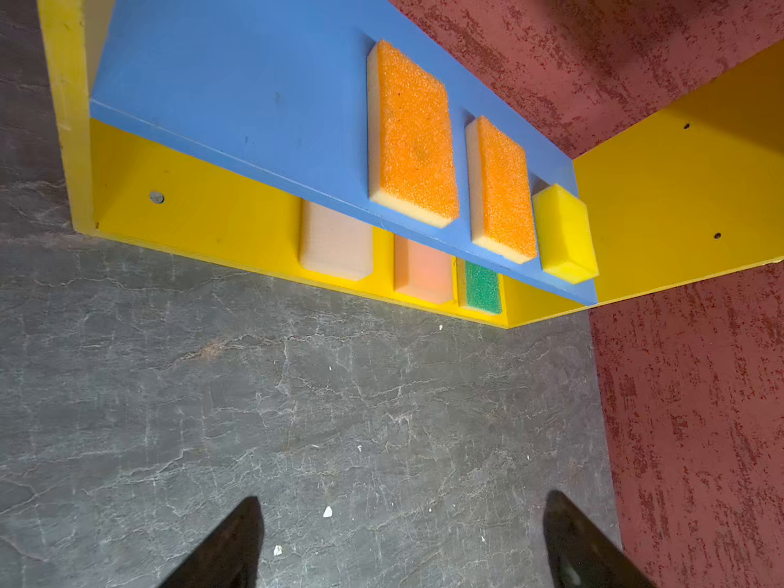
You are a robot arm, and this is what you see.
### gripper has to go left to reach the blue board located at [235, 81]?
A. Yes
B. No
A.

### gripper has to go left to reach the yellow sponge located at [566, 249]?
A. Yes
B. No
B.

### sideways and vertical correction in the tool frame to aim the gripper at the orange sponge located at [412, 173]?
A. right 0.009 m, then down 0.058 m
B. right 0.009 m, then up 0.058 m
B.

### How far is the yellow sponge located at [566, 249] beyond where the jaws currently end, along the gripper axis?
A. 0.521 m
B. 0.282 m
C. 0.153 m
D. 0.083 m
B.

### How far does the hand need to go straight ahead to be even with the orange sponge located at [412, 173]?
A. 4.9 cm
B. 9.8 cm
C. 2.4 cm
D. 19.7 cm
D.

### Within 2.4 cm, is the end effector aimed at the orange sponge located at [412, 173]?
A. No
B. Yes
A.

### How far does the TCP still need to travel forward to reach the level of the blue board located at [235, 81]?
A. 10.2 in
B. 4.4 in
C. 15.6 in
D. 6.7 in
D.

